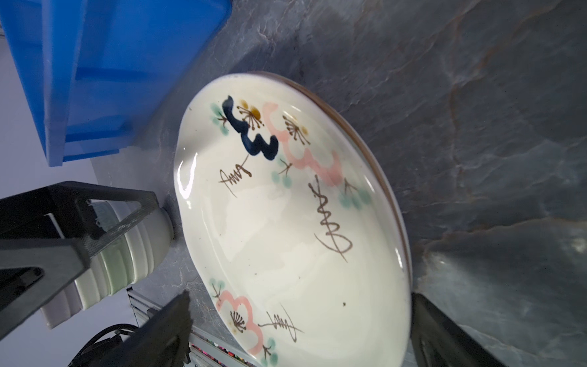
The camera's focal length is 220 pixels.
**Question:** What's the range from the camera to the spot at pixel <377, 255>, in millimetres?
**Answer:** about 97 millimetres

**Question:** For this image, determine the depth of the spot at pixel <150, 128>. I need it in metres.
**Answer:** about 0.318 metres

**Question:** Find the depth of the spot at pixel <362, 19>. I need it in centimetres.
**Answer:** about 11.2 centimetres

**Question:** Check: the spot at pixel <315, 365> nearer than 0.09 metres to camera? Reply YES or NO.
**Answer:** NO

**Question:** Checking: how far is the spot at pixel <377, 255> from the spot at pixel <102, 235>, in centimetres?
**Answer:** about 23.5 centimetres

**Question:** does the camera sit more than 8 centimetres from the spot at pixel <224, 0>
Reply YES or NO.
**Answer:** YES

